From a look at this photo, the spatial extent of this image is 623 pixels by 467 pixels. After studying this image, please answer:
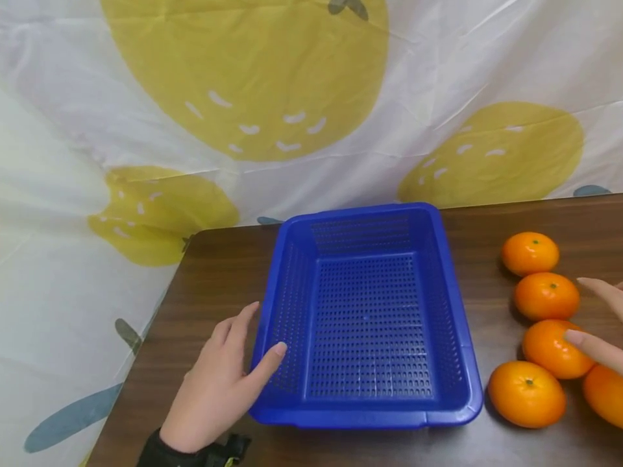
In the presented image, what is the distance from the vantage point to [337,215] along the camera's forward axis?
57.4 cm

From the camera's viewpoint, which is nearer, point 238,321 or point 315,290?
point 238,321

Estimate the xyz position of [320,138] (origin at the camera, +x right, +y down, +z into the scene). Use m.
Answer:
(0.014, -0.160, 0.507)

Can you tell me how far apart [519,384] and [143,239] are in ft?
2.152

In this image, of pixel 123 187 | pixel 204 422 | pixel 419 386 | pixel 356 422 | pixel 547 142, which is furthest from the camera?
pixel 123 187

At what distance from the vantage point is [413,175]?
56.1cm

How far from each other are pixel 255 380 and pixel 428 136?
41.3 cm

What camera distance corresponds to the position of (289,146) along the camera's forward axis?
0.517 metres

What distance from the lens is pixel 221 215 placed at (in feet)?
2.377

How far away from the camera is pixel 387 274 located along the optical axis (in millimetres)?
578

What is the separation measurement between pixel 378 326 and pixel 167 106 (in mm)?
471

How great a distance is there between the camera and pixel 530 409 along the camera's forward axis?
35.0 centimetres

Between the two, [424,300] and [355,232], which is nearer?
[424,300]

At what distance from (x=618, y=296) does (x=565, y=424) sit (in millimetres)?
202

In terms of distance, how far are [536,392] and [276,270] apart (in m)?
0.370

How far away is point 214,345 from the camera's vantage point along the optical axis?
38.0 centimetres

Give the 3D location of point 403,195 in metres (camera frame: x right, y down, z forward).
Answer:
(0.174, -0.079, 0.621)

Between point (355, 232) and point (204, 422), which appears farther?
point (355, 232)

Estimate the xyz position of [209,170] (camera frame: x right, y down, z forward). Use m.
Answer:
(-0.173, -0.119, 0.587)

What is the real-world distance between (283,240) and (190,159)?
0.211 m

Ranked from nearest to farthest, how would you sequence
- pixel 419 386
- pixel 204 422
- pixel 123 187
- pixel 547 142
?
pixel 204 422 → pixel 419 386 → pixel 547 142 → pixel 123 187

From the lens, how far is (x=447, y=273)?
44.3cm

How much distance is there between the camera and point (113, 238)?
2.001 feet
